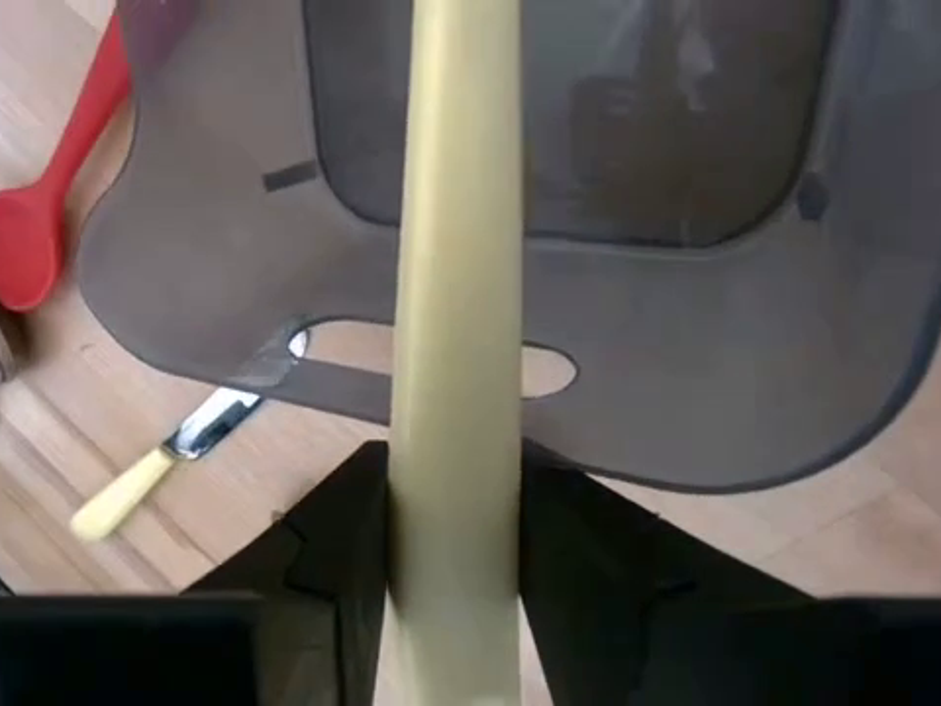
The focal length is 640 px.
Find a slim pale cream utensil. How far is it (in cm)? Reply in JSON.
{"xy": [459, 293], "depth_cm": 8.4}
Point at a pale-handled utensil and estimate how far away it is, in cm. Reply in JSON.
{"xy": [228, 408], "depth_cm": 25.2}
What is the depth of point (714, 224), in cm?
14.1
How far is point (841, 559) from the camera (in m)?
0.157
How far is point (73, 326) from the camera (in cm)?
28.4
